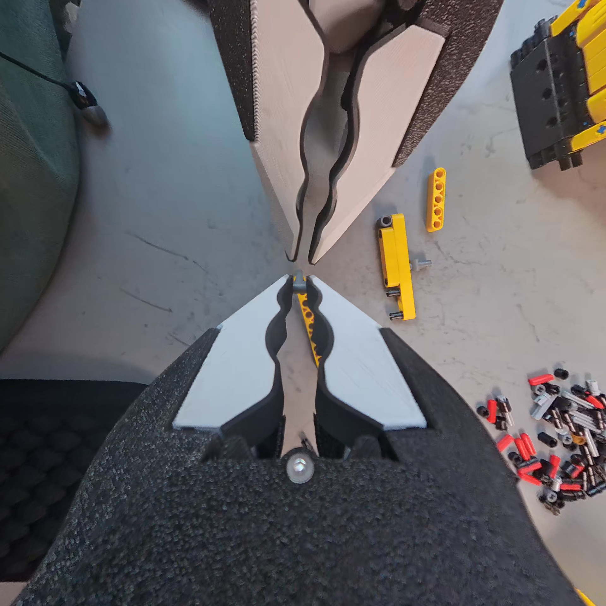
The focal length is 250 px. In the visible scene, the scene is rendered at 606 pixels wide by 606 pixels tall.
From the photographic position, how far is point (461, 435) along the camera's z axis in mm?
61

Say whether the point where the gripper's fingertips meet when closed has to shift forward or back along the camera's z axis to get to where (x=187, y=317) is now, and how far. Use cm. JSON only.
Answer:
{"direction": "forward", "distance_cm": 2.1}

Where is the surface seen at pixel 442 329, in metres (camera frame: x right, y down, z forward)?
(0.100, 0.019, 0.182)

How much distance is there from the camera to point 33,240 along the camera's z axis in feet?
0.481

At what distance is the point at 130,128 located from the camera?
0.533 ft

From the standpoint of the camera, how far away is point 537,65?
15.2 cm

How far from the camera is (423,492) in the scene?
4.8 centimetres

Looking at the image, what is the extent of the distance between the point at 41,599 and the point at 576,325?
282mm

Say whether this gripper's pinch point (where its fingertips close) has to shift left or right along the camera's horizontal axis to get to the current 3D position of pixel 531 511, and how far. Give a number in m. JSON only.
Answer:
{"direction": "right", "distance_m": 0.175}

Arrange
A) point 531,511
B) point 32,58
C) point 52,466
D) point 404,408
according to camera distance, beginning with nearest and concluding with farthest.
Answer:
point 404,408 < point 32,58 < point 52,466 < point 531,511

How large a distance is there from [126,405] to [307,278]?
13.8 centimetres

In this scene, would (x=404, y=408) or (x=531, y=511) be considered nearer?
(x=404, y=408)

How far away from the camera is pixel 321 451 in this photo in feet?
0.605

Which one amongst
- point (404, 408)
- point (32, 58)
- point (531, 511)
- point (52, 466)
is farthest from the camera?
point (531, 511)

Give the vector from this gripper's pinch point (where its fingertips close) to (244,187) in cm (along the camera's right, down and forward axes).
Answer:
(-3.9, -6.2, 1.6)

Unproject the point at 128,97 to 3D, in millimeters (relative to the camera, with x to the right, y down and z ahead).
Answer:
(-110, -130, 161)

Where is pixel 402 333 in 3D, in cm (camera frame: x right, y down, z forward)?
(7.1, 2.2, 18.1)

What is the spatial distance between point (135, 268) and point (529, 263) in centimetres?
27.2

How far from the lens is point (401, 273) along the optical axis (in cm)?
16.9

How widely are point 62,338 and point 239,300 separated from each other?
120mm

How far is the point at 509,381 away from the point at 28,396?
0.324 metres

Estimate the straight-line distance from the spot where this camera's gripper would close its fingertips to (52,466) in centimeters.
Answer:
19.2

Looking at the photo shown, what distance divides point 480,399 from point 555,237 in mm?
126

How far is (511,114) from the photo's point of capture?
0.171 meters

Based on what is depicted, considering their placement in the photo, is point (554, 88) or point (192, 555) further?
point (554, 88)

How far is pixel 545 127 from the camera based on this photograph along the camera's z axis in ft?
0.516
